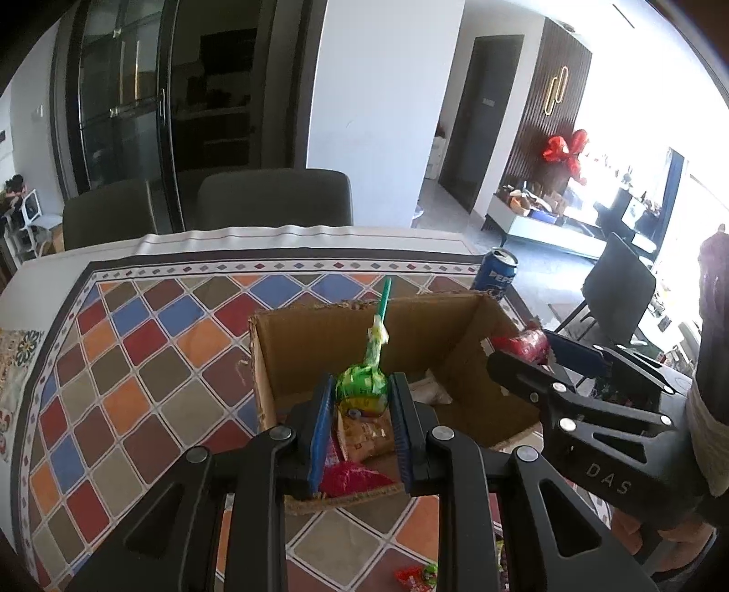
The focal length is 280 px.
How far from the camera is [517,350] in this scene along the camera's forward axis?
0.138 metres

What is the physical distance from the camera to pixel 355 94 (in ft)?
3.132

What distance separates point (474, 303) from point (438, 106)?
124.0cm

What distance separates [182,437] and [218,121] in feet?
10.505

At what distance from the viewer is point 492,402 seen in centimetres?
27.4

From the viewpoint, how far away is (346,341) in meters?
0.260

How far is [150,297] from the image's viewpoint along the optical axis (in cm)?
38.8

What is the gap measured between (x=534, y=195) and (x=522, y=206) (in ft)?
0.736

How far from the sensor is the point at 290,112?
1039 millimetres

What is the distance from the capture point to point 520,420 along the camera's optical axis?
230 millimetres

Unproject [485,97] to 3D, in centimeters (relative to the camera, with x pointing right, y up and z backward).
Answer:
(146.5, 249.2, -233.4)

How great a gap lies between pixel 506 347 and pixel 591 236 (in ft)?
10.832

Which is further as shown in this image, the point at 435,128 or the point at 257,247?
the point at 435,128

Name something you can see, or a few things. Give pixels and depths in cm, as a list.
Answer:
- blue Pepsi can (494, 273): 42.4 cm
- open cardboard box (310, 337): 24.2 cm
- green wrapped lollipop (361, 387): 11.0 cm

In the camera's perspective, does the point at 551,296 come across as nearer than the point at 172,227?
No

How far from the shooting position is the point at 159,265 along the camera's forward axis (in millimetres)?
449

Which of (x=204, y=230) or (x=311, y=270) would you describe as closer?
(x=311, y=270)

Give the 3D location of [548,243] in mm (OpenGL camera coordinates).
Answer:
(1803, 637, -2198)
